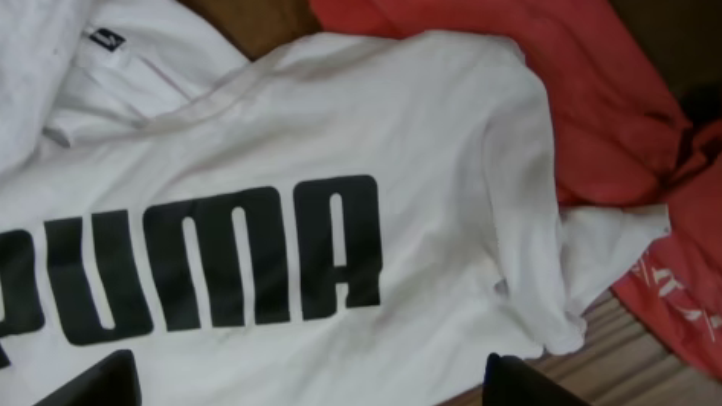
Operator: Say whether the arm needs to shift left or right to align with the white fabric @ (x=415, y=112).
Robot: Right.
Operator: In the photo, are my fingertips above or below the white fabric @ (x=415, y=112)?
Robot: Below.
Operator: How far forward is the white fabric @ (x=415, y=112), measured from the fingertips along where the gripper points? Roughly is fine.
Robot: Approx. 0.20m.
